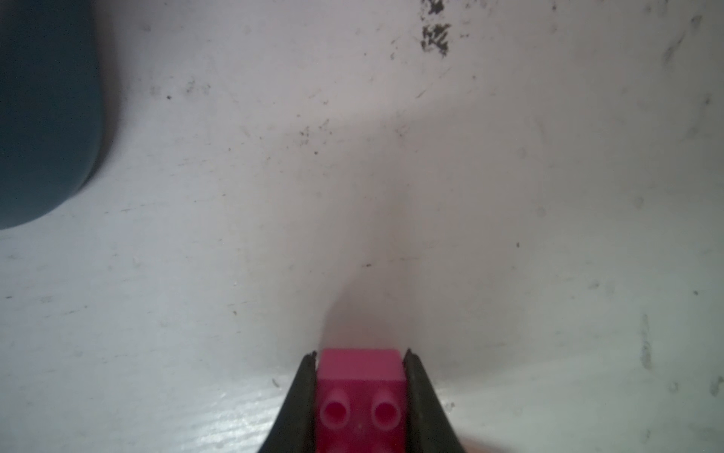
**Question:** Calculate the distance from the surface at (296, 262) to the surface at (532, 409). Report lengths in centimetres. Reply in plain English.
**Answer:** A straight line from the surface at (296, 262) to the surface at (532, 409) would be 11.1 cm long.

**Question:** The surface at (503, 420) — depth? Report lengths in centimetres. Reply in plain English.
**Answer:** The distance between the camera and the surface at (503, 420) comes out to 10.4 cm.

**Question:** Find the real distance, not the image one, between the surface at (514, 50) and the surface at (485, 48). Report lengths in centimetres. Reply in plain English.
**Answer:** The vector from the surface at (514, 50) to the surface at (485, 48) has a length of 1.2 cm.

**Question:** Please report the distance between the lens and the surface at (345, 365). Report lengths in centimetres. Reply in plain English.
**Answer:** The distance from the camera to the surface at (345, 365) is 8.7 cm.

**Question:** Say the depth of the surface at (514, 50). Report lengths in centimetres. Reply in plain English.
**Answer:** The range from the camera to the surface at (514, 50) is 10.2 cm.

